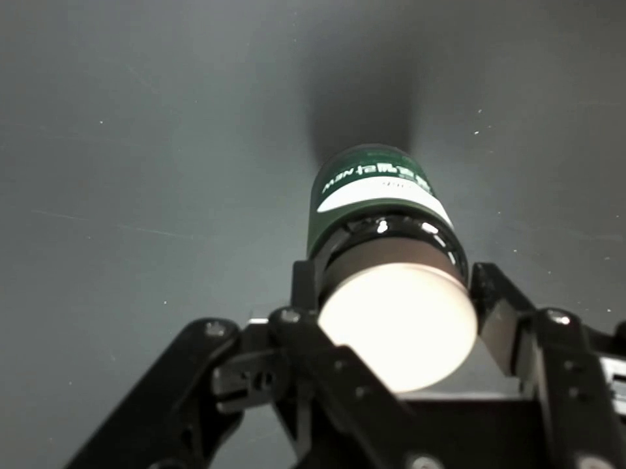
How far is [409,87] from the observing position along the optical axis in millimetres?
290

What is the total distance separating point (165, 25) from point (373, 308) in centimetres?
22.4

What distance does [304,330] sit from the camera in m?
0.117

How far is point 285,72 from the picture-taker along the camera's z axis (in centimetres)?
29.1

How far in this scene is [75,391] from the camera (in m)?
0.375

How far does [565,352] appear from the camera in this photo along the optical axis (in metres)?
0.101

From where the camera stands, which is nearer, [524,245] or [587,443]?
[587,443]

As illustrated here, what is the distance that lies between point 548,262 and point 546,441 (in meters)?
0.270

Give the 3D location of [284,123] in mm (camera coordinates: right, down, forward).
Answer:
(-18, -70, 300)

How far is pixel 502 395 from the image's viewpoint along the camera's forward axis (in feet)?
1.171

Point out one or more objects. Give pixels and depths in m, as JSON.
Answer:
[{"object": "bottle", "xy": [379, 189], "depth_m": 0.197}]

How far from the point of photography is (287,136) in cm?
30.3

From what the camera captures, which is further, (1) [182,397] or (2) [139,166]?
(2) [139,166]

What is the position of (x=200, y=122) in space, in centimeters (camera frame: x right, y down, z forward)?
(-7.1, -7.1, 30.2)

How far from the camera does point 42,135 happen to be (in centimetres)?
31.0

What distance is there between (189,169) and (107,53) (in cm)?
8.4

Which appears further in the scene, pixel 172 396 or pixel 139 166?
pixel 139 166

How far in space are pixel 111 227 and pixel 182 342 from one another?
9.67 inches
